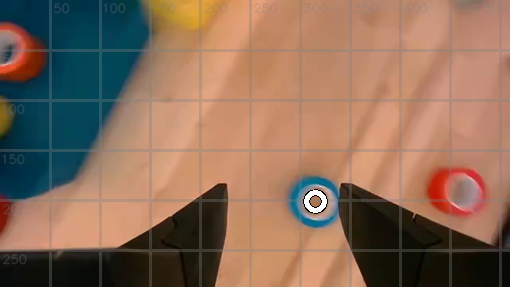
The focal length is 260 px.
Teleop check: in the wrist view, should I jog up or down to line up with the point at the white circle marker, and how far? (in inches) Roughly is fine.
down: 5 inches

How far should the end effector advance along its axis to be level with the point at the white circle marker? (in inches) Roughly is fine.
8 inches

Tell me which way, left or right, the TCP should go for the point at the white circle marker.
right

